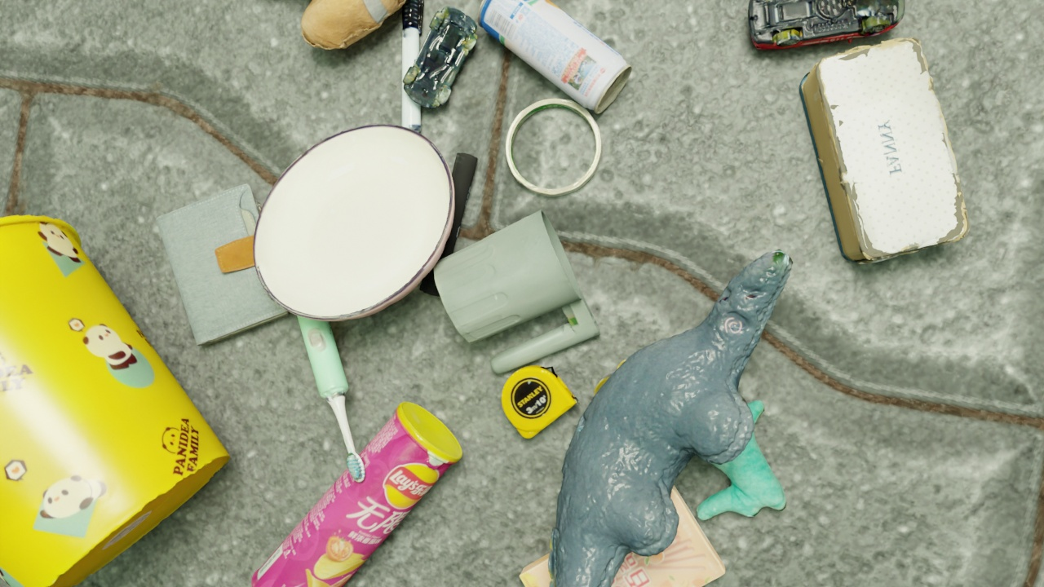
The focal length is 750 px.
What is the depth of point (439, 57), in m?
0.66
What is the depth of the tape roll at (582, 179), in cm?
66.7
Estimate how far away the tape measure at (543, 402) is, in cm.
65.9
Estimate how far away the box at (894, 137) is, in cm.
60.4
